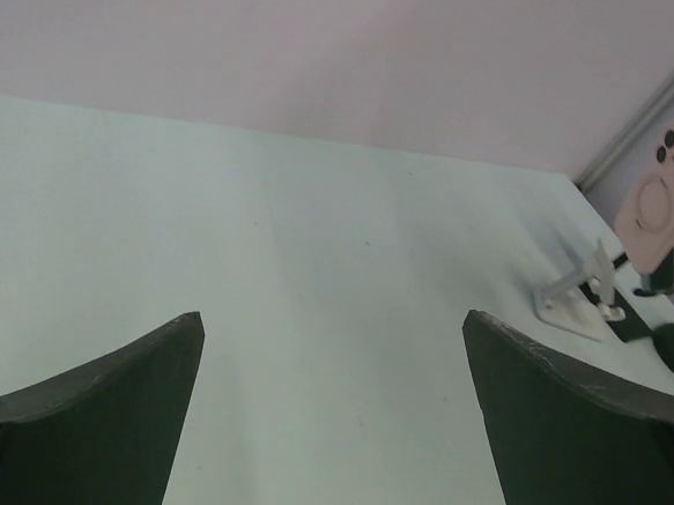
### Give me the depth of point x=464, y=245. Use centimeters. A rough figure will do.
Estimated at 67 cm.

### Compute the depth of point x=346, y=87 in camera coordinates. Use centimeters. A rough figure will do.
Somewhere near 68 cm.

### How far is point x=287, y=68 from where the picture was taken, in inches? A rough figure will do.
Roughly 25 in.

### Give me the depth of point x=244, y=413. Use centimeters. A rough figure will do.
It's roughly 40 cm from the lens.

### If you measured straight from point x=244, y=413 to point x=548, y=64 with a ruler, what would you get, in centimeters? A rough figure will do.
~70 cm

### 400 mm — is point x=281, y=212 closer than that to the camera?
No

